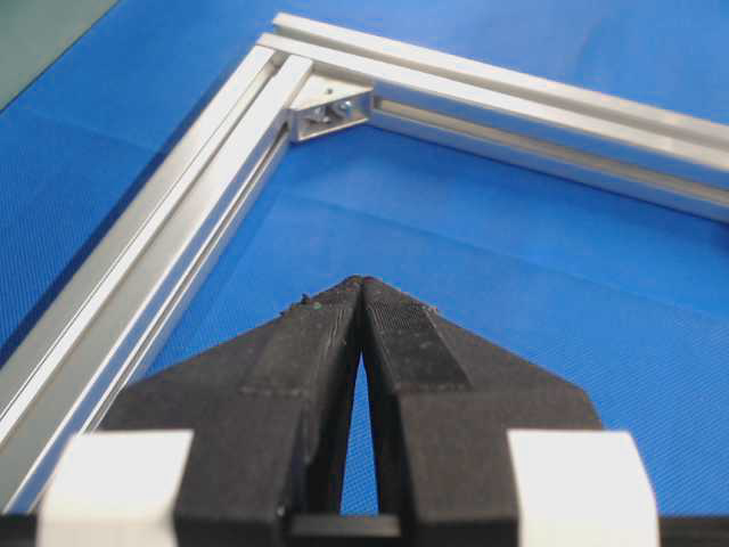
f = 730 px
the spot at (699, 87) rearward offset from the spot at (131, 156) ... 5.3 cm.
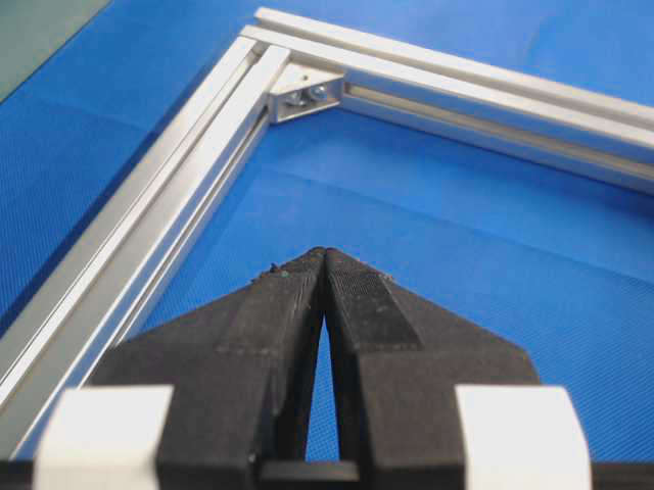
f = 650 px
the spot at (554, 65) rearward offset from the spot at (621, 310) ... 10.5 cm.
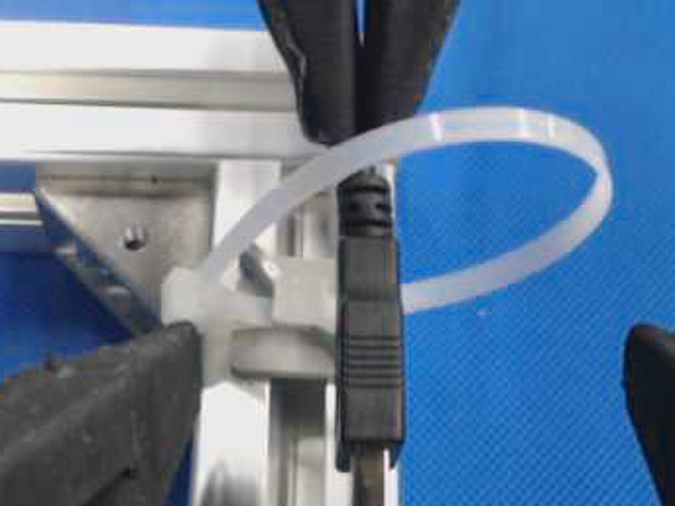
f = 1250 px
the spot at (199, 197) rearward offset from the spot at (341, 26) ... 4.9 cm.
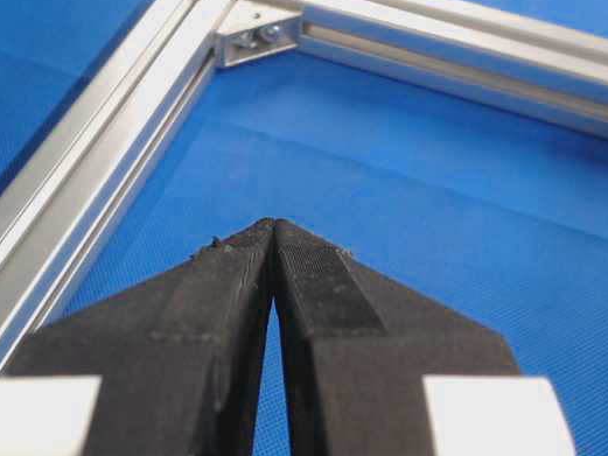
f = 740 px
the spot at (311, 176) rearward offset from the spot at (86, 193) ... 4.5 cm.
